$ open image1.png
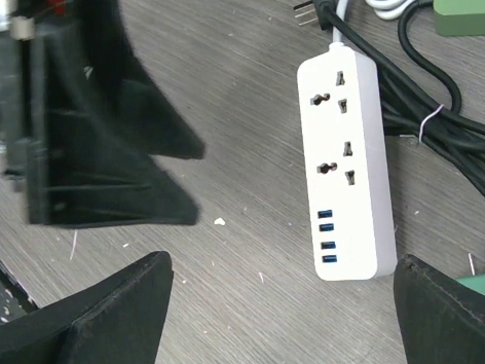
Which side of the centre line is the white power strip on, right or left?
Right.
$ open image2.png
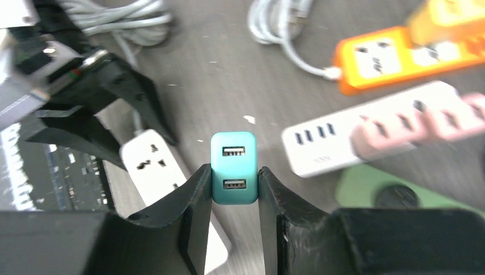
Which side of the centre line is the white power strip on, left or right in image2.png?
Left.
